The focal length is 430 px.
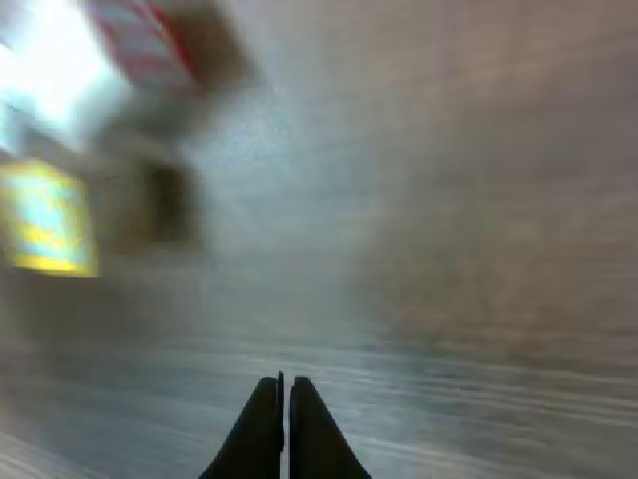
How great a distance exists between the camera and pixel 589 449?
3.68 inches

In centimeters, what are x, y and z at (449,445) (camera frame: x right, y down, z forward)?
(3.2, 5.0, 10.7)

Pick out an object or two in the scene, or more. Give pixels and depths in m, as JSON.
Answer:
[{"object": "blurred yellow cube", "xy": [44, 220], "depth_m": 0.113}]

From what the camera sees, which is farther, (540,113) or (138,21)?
(138,21)

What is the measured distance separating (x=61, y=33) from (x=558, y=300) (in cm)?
12.2

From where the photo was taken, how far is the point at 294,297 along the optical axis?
118mm

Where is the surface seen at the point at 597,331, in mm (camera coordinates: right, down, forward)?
(54, 18, 88)

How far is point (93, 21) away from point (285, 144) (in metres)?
0.051

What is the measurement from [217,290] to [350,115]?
0.066 m

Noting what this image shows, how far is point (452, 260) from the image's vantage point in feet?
0.318

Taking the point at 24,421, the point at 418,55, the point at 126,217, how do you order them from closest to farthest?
the point at 418,55
the point at 126,217
the point at 24,421

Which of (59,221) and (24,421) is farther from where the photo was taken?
(24,421)

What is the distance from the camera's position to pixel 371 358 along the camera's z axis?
0.112m

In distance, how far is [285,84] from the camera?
105 mm

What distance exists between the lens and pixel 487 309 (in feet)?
0.315

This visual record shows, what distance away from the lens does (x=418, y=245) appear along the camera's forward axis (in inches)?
3.92

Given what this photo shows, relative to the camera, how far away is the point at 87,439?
0.609ft

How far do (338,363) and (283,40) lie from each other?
83mm
